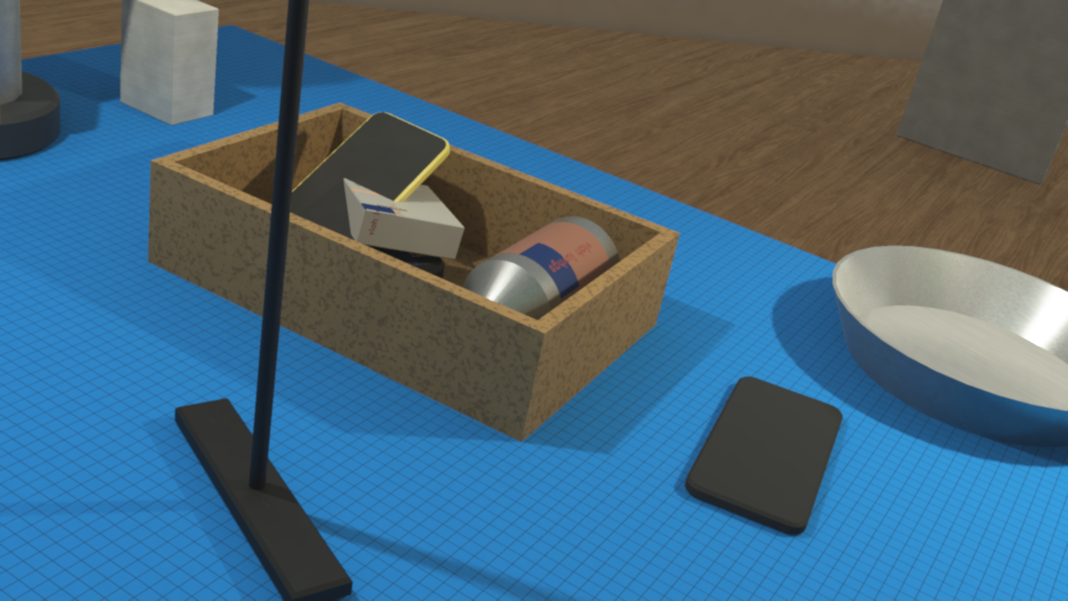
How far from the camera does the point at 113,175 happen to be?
0.896 metres

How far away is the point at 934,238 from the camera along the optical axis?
115.43 inches

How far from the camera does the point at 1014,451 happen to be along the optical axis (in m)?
0.774

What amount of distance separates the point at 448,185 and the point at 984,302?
45.0cm

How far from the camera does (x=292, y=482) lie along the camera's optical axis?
1.994 feet

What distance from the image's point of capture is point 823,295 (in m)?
0.939

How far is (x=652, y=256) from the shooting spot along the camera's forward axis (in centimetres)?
77.1

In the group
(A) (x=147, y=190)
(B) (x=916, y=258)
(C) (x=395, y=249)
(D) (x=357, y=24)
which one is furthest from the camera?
(D) (x=357, y=24)

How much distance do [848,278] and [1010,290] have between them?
0.492 feet

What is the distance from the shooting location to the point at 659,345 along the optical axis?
81.4 centimetres

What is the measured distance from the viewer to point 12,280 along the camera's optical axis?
735 millimetres

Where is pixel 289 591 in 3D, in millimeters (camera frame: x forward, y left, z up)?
(524, 112, -133)

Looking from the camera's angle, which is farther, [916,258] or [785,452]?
[916,258]

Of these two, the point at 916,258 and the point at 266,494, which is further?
the point at 916,258

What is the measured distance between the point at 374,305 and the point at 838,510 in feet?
0.994

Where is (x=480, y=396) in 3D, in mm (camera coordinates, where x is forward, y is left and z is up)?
(682, 32, -57)

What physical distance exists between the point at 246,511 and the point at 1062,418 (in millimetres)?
522
